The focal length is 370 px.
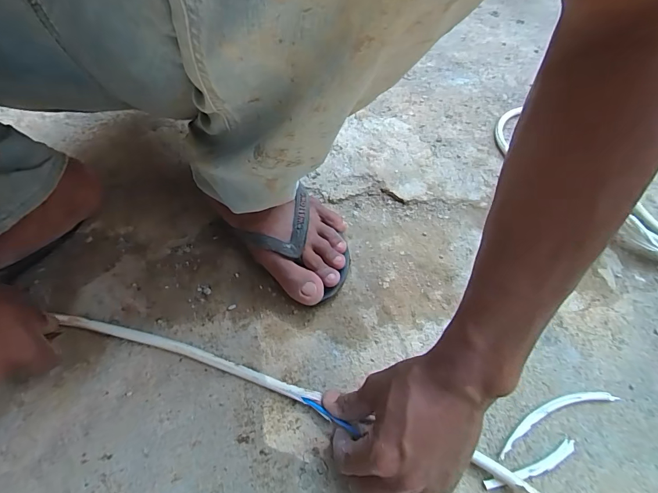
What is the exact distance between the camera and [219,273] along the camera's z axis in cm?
43.1

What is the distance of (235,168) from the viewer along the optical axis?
0.271m

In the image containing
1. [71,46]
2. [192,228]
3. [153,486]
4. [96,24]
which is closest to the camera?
[96,24]

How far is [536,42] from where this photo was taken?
744 millimetres

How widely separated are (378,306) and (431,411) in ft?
0.526

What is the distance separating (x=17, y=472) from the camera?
0.315m

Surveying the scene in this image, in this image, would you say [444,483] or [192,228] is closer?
[444,483]

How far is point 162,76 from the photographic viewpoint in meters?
0.259

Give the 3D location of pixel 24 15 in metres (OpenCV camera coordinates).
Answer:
(-0.220, -0.167, 0.254)

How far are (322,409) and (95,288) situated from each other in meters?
0.280

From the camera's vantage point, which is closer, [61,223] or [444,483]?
[444,483]

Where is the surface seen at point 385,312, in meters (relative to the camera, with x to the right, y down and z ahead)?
(0.062, 0.073, 0.421)

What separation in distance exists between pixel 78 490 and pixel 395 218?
16.80 inches

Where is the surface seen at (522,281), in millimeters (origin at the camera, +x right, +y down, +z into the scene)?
(118, 21, 237)

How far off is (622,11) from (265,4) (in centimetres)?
16.8

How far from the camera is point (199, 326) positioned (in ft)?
1.303

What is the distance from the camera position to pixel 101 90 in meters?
0.341

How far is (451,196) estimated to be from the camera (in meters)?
0.512

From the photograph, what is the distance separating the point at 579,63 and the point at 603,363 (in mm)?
336

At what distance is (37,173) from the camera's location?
353 millimetres

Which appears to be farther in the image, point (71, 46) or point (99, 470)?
point (99, 470)

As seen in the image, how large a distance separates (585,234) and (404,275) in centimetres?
23.4

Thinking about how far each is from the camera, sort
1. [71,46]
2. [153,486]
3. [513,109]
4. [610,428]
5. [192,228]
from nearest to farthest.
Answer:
[71,46], [153,486], [610,428], [192,228], [513,109]
